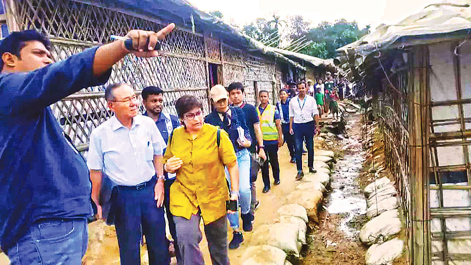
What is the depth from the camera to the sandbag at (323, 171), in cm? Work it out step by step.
Edges: (316, 170), (330, 171)
True span parallel to the image plane ~ 31.6 cm
Apparent span = sqrt((330 - 316)**2 + (171 - 170)**2) = 14 px
Focal length ~ 340 px
Depth = focal length * true span / apparent span = 340 * 31.6 / 14 = 767.4 cm
